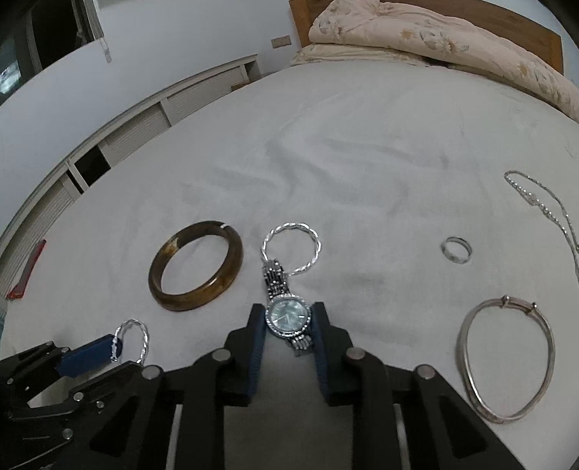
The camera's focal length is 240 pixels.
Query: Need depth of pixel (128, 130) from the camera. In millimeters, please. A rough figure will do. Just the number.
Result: 935
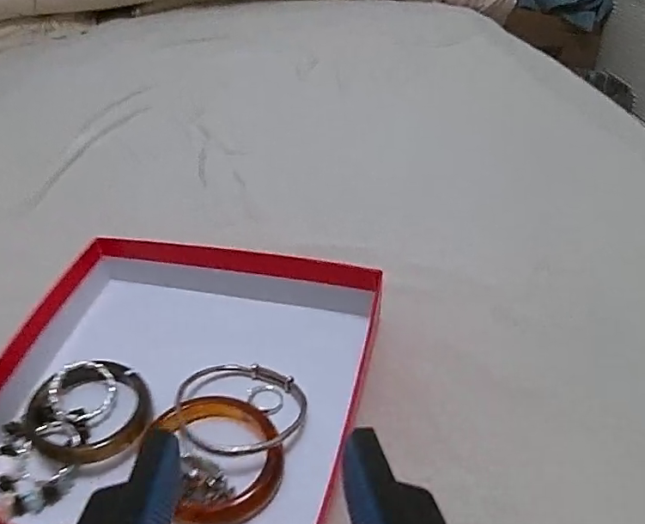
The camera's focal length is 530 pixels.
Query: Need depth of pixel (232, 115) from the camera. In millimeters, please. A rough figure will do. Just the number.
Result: 591
